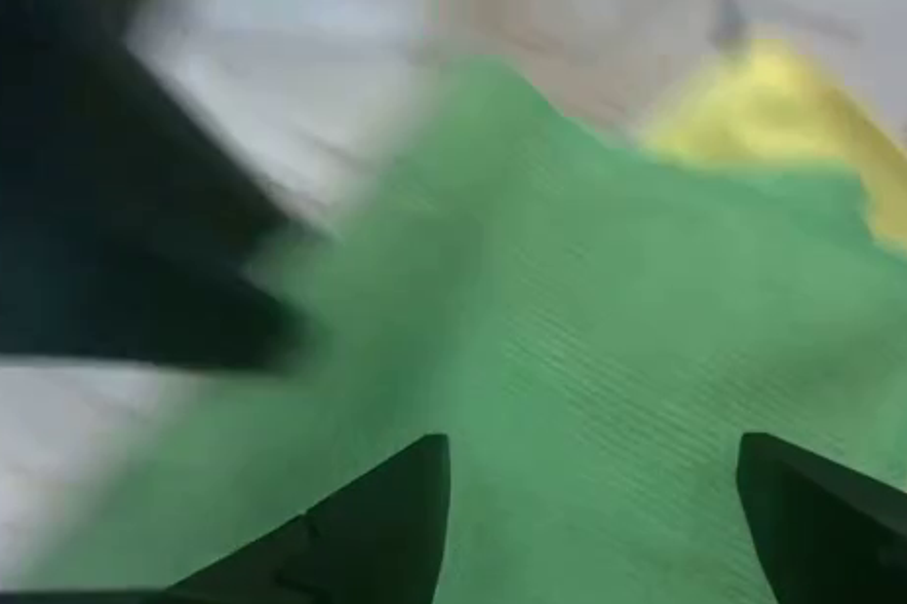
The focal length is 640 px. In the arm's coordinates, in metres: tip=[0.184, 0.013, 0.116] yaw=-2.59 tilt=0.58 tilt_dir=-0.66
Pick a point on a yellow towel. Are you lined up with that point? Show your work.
Yellow towel: pixel (777, 98)
Going straight down, the gripper lands at: (624, 455)
Error right in the image ≈ 0.042 m
Error up in the image ≈ 0.093 m
Image right, in the arm's axes = (cos(yaw), sin(yaw)) = (cos(-2.59), sin(-2.59)) = (-0.852, -0.524)
Image up, in the arm's axes = (-sin(yaw), cos(yaw)) = (0.524, -0.852)
Move = error right · image right + error up · image up = 0.042 · (-0.852, -0.524) + 0.093 · (0.524, -0.852) = (0.013, -0.101) m
Target = tip + move = (0.184, 0.013) + (0.013, -0.101) = (0.197, -0.088) m
Distance to move = √(0.013² + (-0.101)²) = 0.102 m
Lined up (within 0.02 m)? 0.102 ≥ 0.02, so no
